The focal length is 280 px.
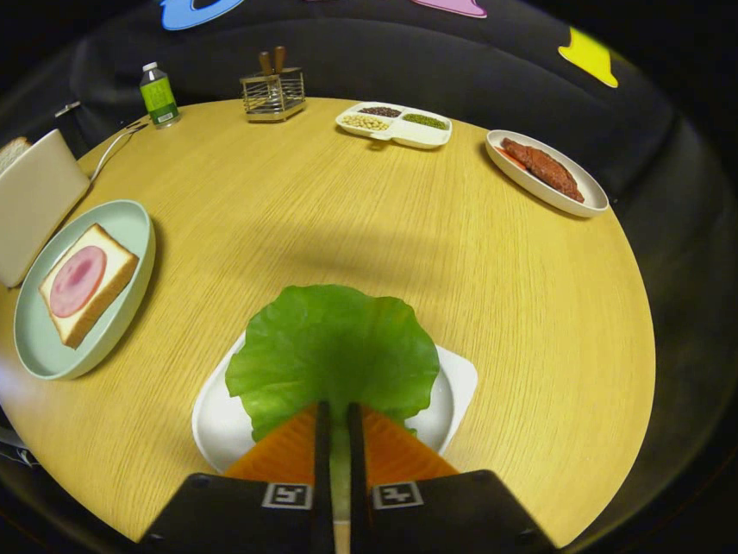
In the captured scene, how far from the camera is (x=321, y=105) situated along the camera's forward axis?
437 millimetres

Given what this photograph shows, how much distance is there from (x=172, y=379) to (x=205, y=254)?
0.13 meters

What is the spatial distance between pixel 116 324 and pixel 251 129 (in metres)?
0.39

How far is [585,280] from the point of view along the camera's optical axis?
0.738 feet

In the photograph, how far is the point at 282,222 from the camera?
24.6 centimetres

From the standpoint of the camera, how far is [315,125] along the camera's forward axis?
0.38 meters

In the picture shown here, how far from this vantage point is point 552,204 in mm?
282

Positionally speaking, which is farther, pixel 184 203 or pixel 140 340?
pixel 184 203

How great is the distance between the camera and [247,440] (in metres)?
0.13

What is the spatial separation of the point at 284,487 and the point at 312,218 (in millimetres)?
234

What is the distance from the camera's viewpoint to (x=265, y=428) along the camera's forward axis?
0.12 meters

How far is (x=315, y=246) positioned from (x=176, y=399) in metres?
0.18

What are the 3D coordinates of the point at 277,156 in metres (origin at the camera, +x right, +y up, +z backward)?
(-0.112, 0.179, -0.318)

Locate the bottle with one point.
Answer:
(159, 96)

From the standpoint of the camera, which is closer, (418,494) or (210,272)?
(418,494)

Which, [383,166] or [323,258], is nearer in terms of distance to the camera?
[323,258]

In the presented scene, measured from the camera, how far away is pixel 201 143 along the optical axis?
35.3cm

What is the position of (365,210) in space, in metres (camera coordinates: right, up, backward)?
(-0.003, 0.071, -0.257)
